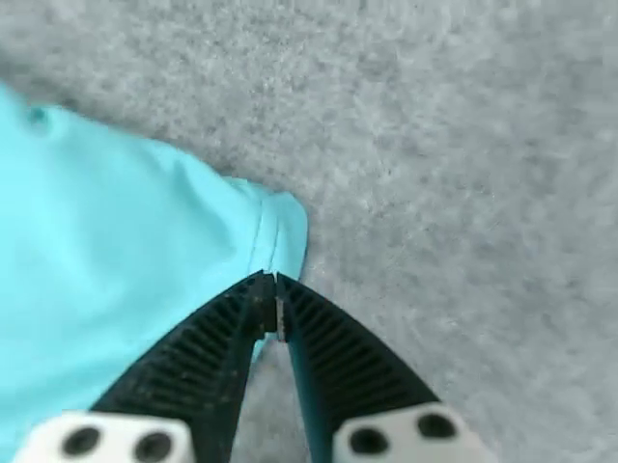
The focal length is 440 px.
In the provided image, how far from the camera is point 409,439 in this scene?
0.074 metres

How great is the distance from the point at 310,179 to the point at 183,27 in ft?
0.219

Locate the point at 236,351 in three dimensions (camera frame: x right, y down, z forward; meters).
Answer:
(-0.015, 0.028, 0.097)

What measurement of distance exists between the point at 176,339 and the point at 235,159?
76mm

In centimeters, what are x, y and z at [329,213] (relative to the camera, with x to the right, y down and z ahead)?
(1.0, -0.4, 16.9)

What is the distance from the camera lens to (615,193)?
0.191 meters

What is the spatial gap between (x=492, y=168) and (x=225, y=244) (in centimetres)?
11.1

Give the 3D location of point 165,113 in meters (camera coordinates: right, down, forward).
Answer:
(-0.047, -0.038, 0.150)

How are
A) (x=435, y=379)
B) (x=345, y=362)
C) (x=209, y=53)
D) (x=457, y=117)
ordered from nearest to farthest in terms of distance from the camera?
(x=345, y=362), (x=209, y=53), (x=457, y=117), (x=435, y=379)

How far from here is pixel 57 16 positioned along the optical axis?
0.138 meters

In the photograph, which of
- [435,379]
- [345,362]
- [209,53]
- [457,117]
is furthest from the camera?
[435,379]

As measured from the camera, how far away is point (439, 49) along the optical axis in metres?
0.161

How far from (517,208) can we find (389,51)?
3.35 inches

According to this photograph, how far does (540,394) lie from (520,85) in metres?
0.147

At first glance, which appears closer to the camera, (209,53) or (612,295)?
(209,53)

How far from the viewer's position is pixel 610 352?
0.214 meters

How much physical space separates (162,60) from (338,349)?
110 mm

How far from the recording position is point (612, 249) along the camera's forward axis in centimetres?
19.9

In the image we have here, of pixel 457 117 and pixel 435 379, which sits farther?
pixel 435 379

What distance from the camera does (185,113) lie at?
0.151 m

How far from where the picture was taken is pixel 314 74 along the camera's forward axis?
0.156 m

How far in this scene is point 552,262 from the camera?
19.6 centimetres

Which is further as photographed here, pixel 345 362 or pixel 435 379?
pixel 435 379
